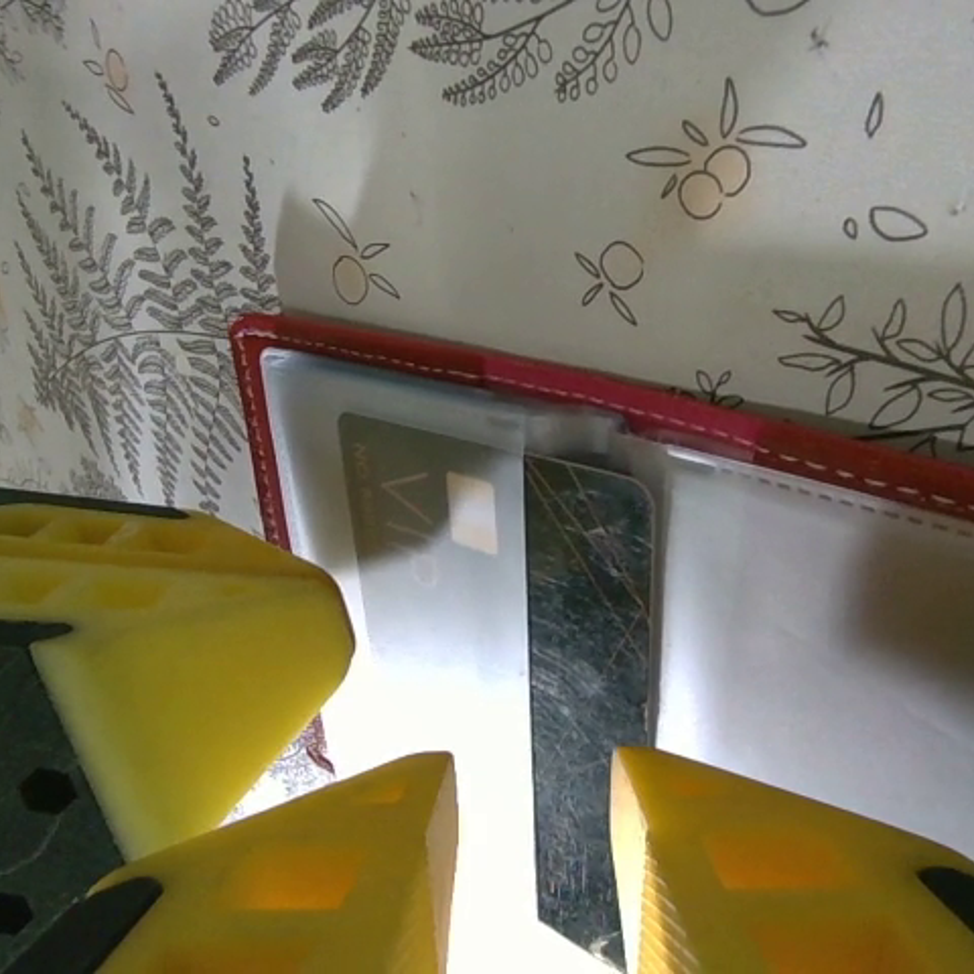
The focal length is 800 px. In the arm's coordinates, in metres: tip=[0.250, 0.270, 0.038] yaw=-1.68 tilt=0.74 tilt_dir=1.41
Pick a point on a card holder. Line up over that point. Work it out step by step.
Card holder: at (918, 644)
Going straight down, the gripper lands at: (636, 702)
Offset right in the image ≈ 0.033 m
Offset up in the image ≈ 0.023 m
Image right, in the arm's axes = (cos(yaw), sin(yaw)) = (cos(-1.68), sin(-1.68)) = (-0.109, -0.994)
Image up, in the arm's axes = (-sin(yaw), cos(yaw)) = (0.994, -0.109)
Move = offset right × image right + offset up × image up = 0.033 × (-0.109, -0.994) + 0.023 × (0.994, -0.109) = (0.019, -0.035) m
New position = tip + move = (0.250, 0.270) + (0.019, -0.035) = (0.269, 0.235) m
Length of the move = √(0.019² + (-0.035)²) = 0.040 m
Lined up already (within 0.02 m)? 0.040 ≥ 0.02, so no
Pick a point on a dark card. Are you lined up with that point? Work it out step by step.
Dark card: at (589, 518)
Going straight down, the gripper lands at: (636, 702)
Offset right in the image ≈ -0.007 m
Offset up in the image ≈ 0.026 m
Image right, in the arm's axes = (cos(yaw), sin(yaw)) = (cos(-1.68), sin(-1.68)) = (-0.109, -0.994)
Image up, in the arm's axes = (-sin(yaw), cos(yaw)) = (0.994, -0.109)
Move = offset right × image right + offset up × image up = -0.007 × (-0.109, -0.994) + 0.026 × (0.994, -0.109) = (0.027, 0.004) m
New position = tip + move = (0.250, 0.270) + (0.027, 0.004) = (0.277, 0.274) m
Length of the move = √(0.027² + 0.004²) = 0.027 m
Lined up (within 0.02 m)? 0.027 ≥ 0.02, so no
